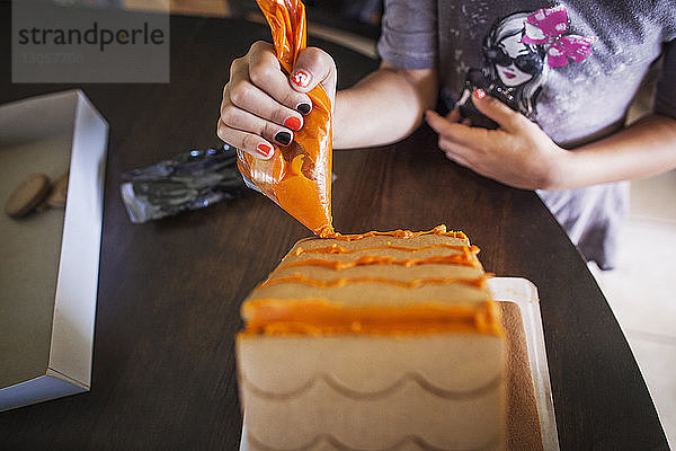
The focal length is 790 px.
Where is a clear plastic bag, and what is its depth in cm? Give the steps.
Location: (181, 184)
Endpoints: (123, 200), (236, 169)
Size in the image = sqrt((236 - 123)^2 + (200 - 169)^2) = 117 px
Actual size ≈ 12.7 cm
Distance = focal length * actual size / size in the image = 790 * 12.7 / 117 = 85.8 cm
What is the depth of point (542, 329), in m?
0.737
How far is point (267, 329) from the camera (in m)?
0.568
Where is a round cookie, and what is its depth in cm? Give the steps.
Location: (27, 195)
Endpoints: (8, 214), (46, 176)
Size in the image = sqrt((46 - 8)^2 + (214 - 176)^2) = 54 px
Actual size ≈ 6.1 cm
Distance = focal length * actual size / size in the image = 790 * 6.1 / 54 = 89.2 cm
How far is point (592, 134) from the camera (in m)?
0.889
